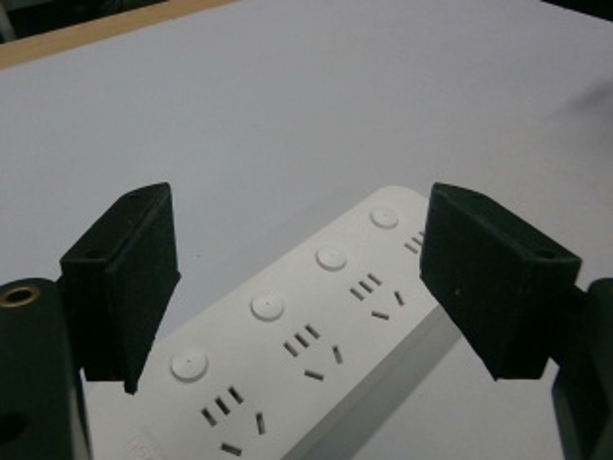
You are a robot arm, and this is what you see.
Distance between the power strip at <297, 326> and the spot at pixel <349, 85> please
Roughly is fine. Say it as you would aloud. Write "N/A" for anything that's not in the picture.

Twenty-seven centimetres

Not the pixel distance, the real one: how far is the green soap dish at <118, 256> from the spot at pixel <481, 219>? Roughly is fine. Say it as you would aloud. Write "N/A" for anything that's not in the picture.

N/A

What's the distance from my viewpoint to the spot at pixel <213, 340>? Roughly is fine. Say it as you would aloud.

Seventeen centimetres

